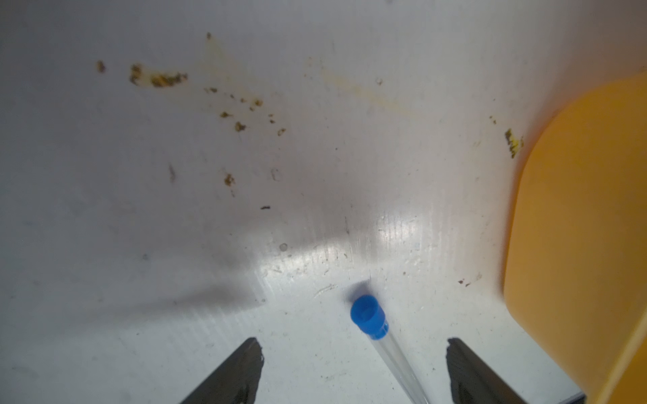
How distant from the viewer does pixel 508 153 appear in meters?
0.118

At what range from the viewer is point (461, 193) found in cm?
12.0

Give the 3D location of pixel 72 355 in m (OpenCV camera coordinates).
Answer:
(-0.113, 0.057, 0.096)

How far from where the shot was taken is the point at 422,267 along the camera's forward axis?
5.22 inches

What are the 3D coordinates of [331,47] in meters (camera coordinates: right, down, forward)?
(-0.002, -0.055, 0.080)

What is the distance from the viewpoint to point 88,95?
0.068 m

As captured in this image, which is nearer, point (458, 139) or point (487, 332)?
point (458, 139)

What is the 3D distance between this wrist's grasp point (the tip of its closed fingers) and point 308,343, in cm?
4.5

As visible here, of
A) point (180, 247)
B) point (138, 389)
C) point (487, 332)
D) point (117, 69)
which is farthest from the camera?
point (487, 332)

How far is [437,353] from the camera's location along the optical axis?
17.1 centimetres

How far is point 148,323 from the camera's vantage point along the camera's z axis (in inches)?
3.95

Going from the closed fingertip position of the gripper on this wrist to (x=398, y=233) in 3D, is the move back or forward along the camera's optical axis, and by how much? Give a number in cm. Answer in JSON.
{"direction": "forward", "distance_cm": 2.4}

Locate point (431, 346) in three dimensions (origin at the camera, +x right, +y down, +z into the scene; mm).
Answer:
(68, 92, 165)

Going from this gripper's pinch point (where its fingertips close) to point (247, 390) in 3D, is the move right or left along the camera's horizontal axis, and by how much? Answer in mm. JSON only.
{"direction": "left", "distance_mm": 32}

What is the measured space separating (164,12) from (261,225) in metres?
0.070

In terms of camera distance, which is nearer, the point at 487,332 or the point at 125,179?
the point at 125,179

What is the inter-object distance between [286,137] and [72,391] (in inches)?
5.72

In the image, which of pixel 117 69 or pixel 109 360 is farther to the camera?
pixel 109 360

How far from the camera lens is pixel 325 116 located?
8.8cm

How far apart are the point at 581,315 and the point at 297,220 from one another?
138 mm

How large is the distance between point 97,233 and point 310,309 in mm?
94

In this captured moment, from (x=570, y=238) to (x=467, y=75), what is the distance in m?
0.085

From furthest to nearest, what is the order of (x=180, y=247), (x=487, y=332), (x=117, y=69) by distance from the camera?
(x=487, y=332)
(x=180, y=247)
(x=117, y=69)

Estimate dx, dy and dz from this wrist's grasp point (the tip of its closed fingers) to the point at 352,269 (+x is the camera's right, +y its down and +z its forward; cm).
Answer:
(0.8, -2.2, 2.5)

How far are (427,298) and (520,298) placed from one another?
56mm

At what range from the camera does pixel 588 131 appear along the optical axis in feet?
0.329

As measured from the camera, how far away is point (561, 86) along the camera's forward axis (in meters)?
0.112
